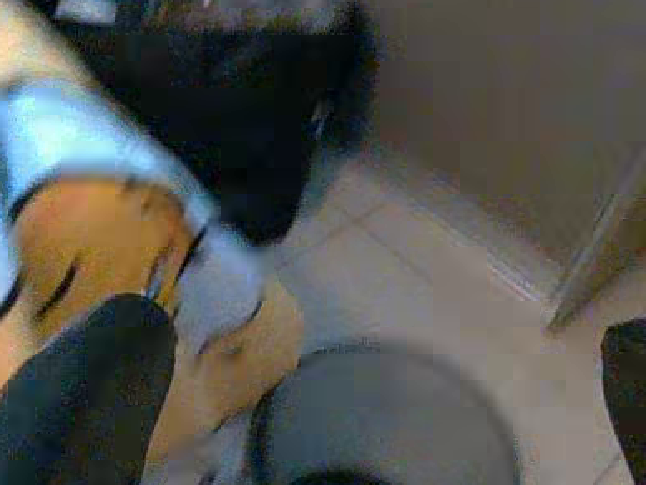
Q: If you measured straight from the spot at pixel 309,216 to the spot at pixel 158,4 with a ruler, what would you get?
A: approx 38.4 centimeters
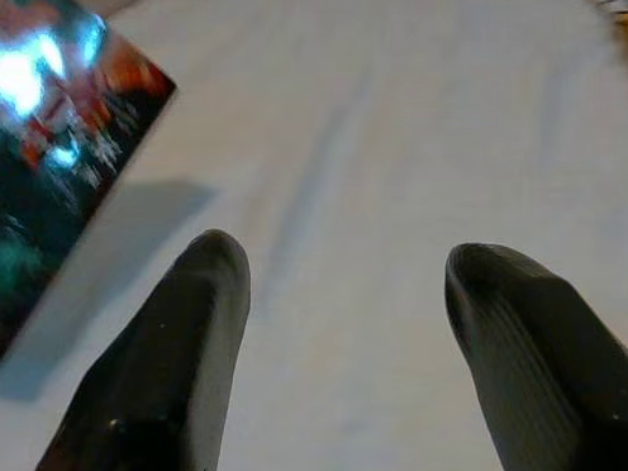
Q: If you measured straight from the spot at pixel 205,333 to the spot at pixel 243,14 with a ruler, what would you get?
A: approx 82.8 centimeters
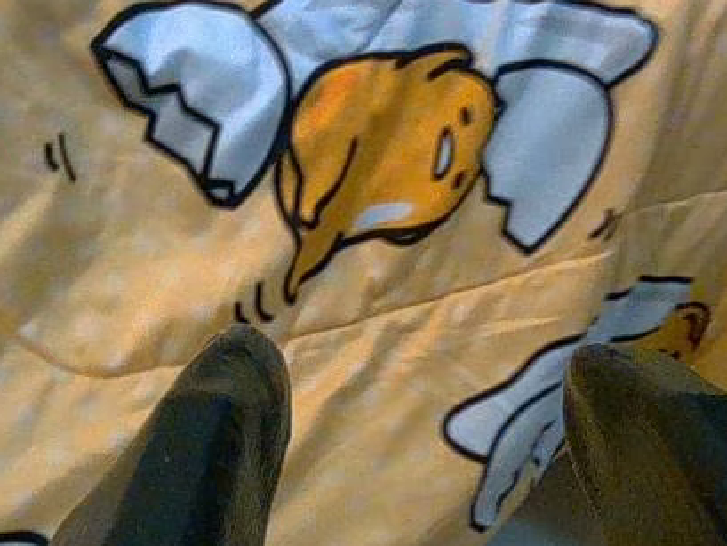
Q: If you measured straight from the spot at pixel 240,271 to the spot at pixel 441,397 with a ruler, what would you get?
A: approx 14.5 centimeters
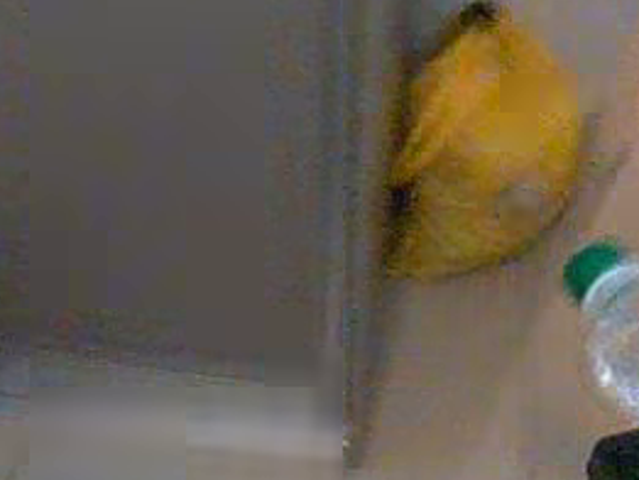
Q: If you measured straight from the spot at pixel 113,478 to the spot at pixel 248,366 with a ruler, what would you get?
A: approx 16.4 centimeters
